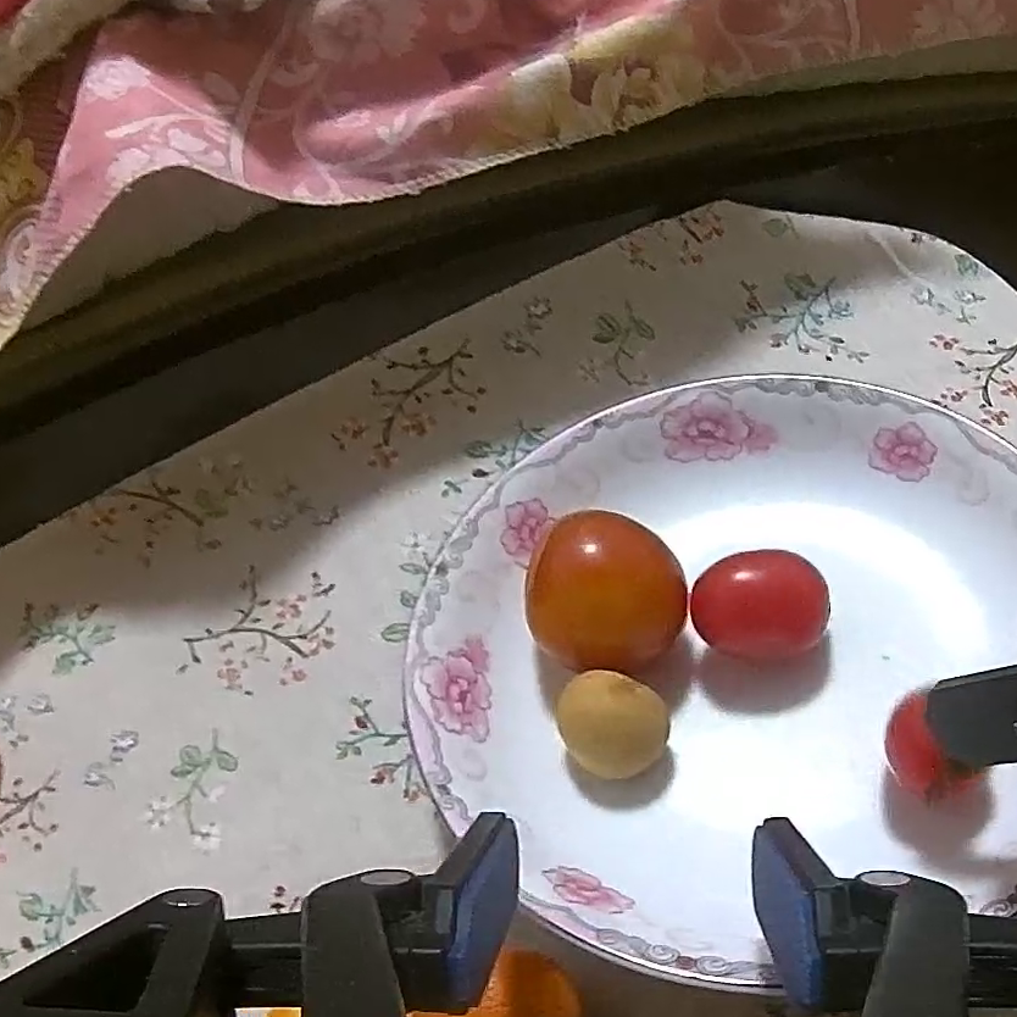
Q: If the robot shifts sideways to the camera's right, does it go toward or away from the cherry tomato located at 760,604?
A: Toward
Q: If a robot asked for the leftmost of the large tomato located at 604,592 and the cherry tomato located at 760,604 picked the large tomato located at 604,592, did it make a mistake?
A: No
